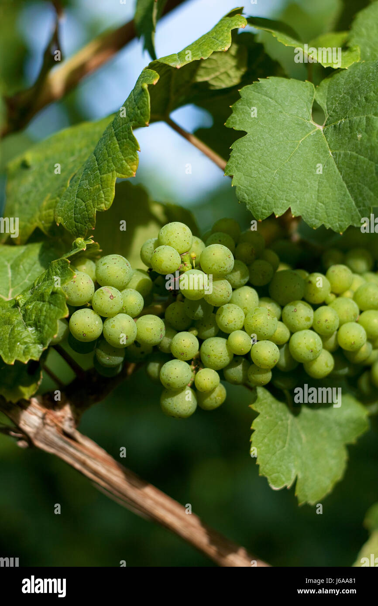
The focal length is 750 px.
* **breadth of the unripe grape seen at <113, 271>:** 1.2 cm
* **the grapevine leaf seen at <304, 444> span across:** 4.4 cm
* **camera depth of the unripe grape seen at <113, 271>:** 24.9 cm
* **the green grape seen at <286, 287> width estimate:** 1.3 cm
